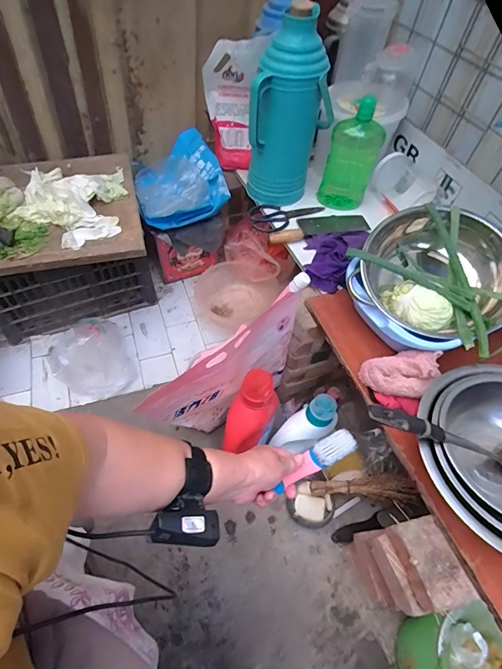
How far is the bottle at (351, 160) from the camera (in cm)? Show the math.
Endpoints: (373, 95), (333, 210)
Actual size ≈ 28.9 cm
Apparent size = sqrt((373 - 333)^2 + (210 - 95)^2) = 122 px
Focal length ≈ 360 px
Distance from the camera = focal length * actual size / apparent size = 360 * 28.9 / 122 = 85.3 cm
